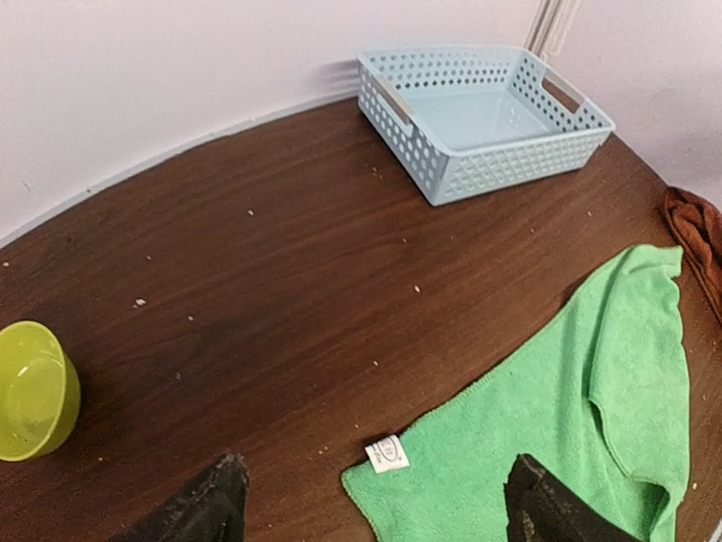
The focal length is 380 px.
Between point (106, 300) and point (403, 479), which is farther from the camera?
point (106, 300)

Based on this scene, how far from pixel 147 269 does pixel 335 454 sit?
0.784 ft

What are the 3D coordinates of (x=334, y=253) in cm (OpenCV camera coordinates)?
(-3.3, -2.6, 34.6)

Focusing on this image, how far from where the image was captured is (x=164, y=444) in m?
0.243

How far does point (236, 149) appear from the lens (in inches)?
16.06

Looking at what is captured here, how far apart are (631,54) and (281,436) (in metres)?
0.769

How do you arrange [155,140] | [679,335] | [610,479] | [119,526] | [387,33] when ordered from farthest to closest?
[387,33] → [155,140] → [679,335] → [610,479] → [119,526]

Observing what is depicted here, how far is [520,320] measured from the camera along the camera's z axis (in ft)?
1.089

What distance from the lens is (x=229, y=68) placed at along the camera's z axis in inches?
14.96

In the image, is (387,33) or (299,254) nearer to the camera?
(299,254)

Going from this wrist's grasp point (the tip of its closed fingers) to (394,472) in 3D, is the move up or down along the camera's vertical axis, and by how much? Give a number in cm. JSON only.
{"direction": "down", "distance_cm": 8.5}

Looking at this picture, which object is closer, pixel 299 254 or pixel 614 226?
pixel 299 254

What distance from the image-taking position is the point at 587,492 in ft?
0.823

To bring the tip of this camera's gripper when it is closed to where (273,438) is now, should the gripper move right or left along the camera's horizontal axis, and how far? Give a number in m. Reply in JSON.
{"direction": "left", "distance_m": 0.073}

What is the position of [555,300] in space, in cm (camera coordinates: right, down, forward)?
(18.4, 1.8, 34.8)

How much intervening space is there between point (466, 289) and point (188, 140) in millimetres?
376

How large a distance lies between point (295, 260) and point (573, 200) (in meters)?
0.349

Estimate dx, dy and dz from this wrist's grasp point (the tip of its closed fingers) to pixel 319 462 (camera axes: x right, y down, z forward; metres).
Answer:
(-0.038, 0.078, 0.160)

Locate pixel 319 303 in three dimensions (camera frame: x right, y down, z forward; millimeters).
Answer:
(-43, 18, 320)

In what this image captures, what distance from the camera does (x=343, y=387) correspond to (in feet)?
0.935

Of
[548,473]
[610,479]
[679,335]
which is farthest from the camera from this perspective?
[679,335]

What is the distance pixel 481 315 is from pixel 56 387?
38.1cm

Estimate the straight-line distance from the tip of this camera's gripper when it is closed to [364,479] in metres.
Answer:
0.178

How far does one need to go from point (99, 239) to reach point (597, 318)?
20.56 inches

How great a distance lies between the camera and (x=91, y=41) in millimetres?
255

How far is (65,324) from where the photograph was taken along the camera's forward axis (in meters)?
0.277

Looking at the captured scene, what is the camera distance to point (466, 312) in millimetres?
330
